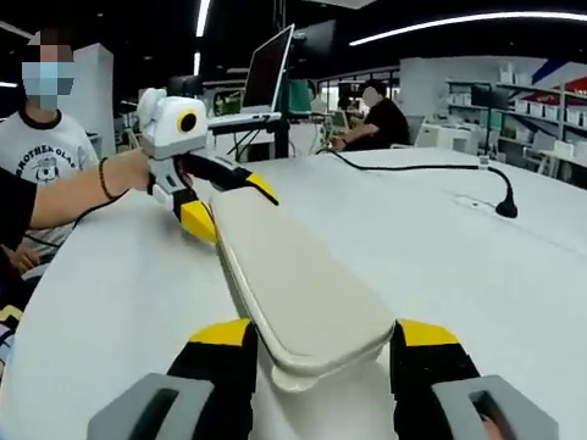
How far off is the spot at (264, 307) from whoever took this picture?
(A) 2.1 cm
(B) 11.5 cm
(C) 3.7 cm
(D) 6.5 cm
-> B
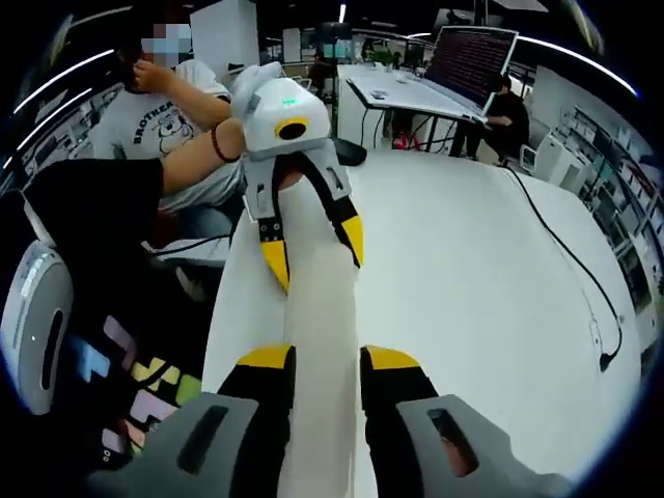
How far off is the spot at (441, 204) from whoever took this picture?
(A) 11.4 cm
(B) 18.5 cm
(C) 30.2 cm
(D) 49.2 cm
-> C
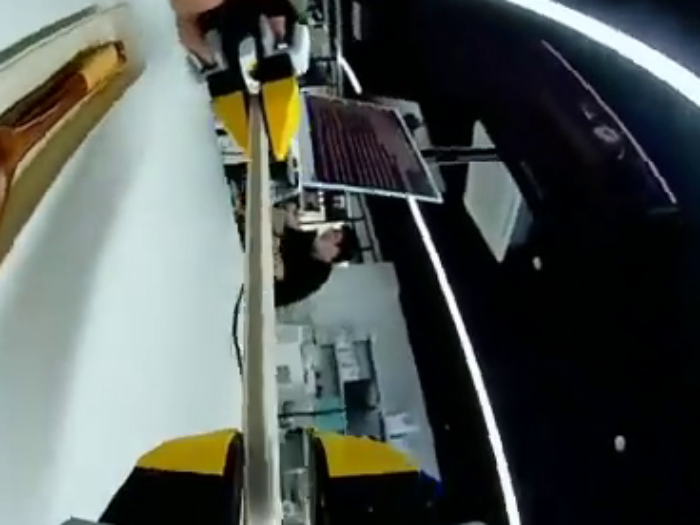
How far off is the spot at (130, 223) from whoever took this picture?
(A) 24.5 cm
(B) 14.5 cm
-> A
